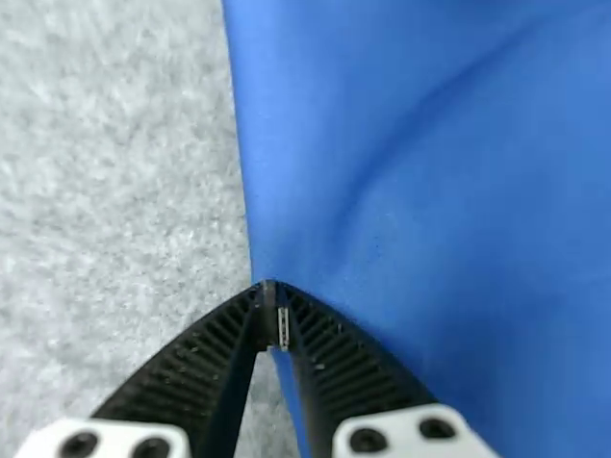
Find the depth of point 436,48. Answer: 12.0 cm.
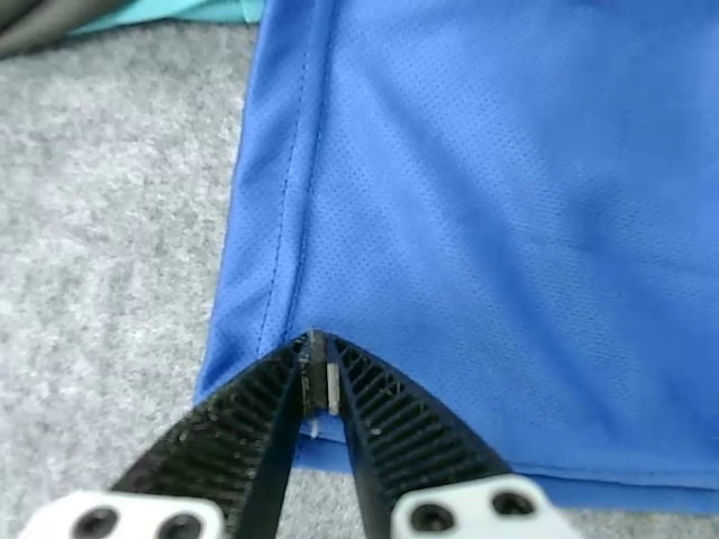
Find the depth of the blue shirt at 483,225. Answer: 13.4 cm.
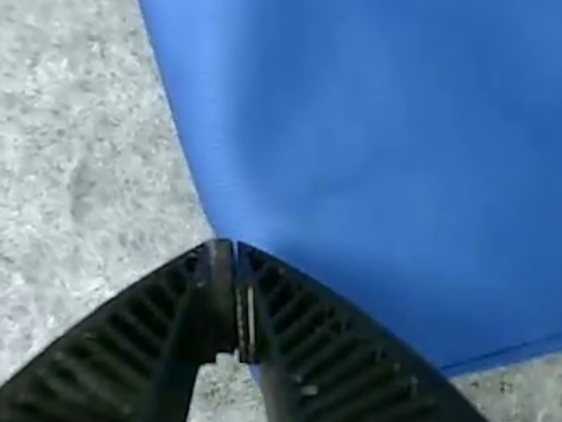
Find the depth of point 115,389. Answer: 9.5 cm.
